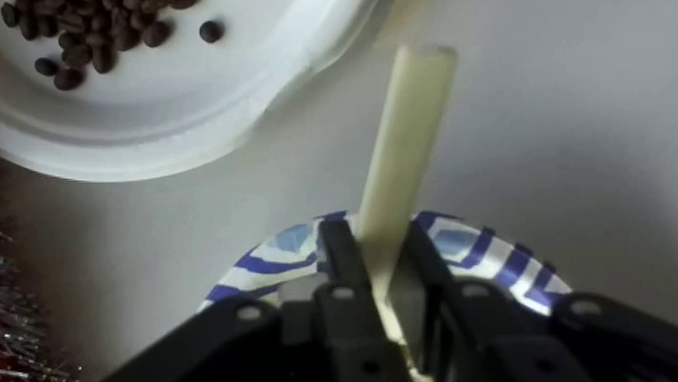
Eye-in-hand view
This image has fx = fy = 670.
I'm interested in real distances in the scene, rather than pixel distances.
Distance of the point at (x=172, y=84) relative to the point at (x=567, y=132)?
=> 14.4 centimeters
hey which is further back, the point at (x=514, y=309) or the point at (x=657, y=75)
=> the point at (x=657, y=75)
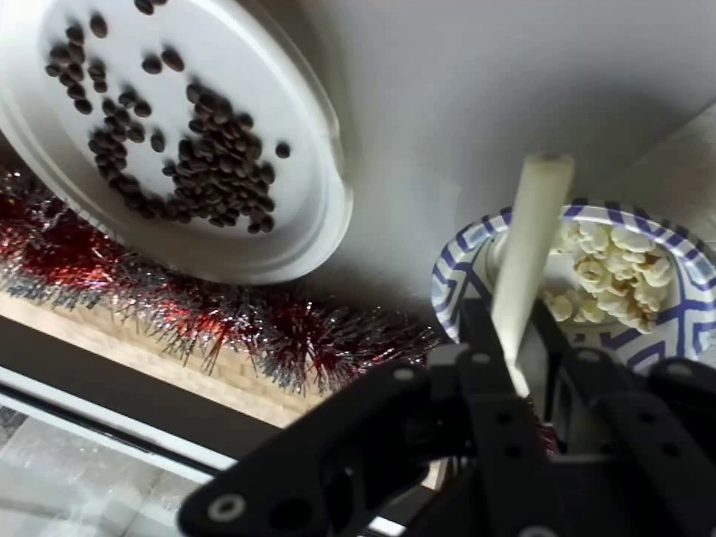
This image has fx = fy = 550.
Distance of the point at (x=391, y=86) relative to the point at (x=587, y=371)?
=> 18.7 centimeters
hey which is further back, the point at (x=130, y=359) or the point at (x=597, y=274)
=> the point at (x=130, y=359)
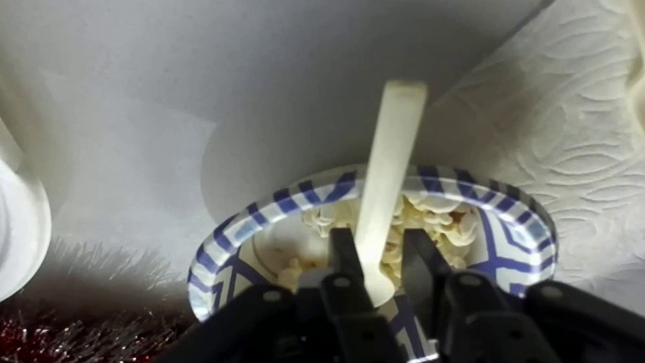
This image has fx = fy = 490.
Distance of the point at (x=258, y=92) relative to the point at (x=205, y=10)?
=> 3.3 centimeters
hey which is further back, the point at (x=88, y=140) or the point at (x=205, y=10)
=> the point at (x=88, y=140)
